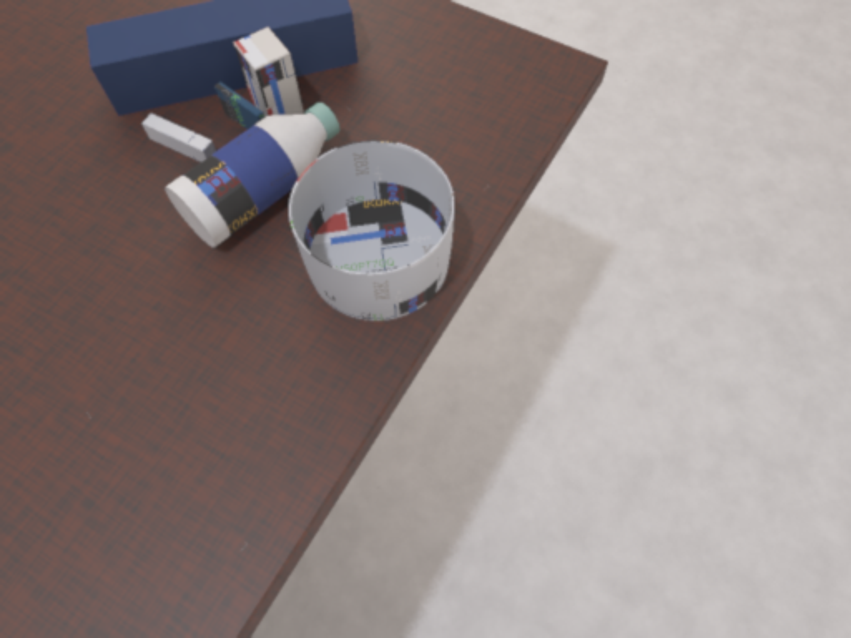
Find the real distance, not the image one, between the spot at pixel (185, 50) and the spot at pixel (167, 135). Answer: around 0.08 m
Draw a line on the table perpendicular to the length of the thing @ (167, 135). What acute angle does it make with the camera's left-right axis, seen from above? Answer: around 61 degrees
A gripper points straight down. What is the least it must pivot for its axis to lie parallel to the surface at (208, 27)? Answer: around 90 degrees
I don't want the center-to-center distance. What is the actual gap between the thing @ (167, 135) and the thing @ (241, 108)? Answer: around 0.04 m
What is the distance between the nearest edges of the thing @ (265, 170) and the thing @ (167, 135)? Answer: around 0.03 m
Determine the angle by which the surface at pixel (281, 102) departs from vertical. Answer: around 0 degrees
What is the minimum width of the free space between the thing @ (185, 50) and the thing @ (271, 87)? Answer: around 0.02 m
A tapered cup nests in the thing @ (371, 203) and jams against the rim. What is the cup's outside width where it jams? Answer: around 0.12 m
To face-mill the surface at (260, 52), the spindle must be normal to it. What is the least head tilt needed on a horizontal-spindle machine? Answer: around 90 degrees
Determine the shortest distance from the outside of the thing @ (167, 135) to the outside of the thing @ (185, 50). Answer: around 0.03 m
